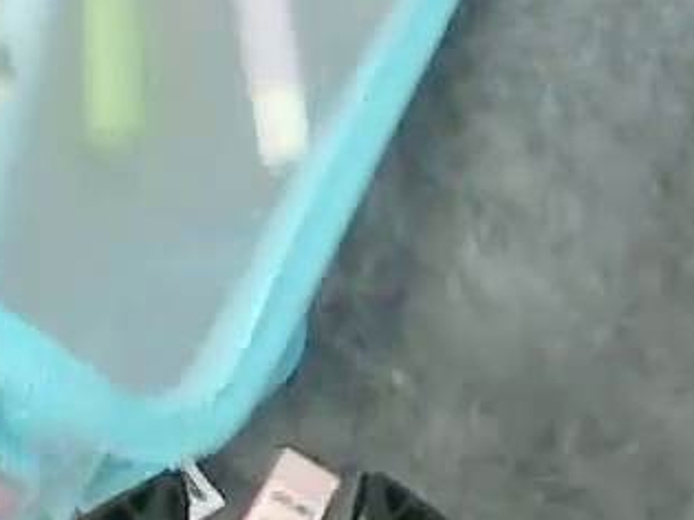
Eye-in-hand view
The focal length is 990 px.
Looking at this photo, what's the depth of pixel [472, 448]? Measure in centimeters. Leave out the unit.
25.3

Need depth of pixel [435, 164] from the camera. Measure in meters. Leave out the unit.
0.275

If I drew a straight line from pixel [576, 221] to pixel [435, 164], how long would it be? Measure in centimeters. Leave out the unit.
4.4

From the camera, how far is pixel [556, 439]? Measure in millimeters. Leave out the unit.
258

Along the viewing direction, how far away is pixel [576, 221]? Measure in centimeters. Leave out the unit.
28.6

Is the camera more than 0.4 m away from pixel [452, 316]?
No

